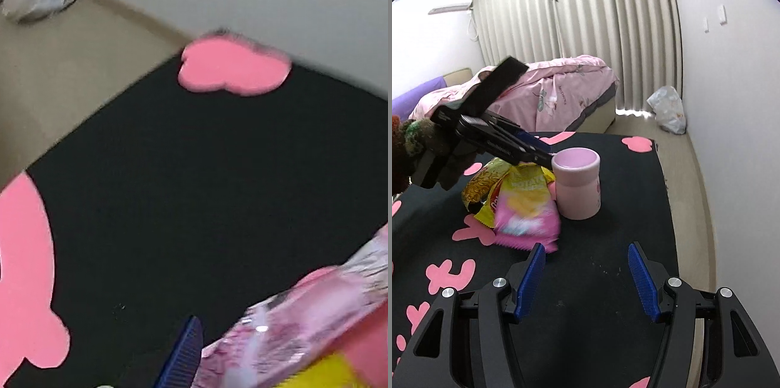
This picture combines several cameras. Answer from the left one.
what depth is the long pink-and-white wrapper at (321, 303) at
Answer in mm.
120mm
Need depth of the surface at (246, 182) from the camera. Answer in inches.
7.2in
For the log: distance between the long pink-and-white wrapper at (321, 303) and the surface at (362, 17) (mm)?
566mm
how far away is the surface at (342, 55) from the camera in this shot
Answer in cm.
62.0cm
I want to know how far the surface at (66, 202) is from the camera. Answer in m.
0.191m
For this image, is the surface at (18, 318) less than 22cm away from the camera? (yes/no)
Yes
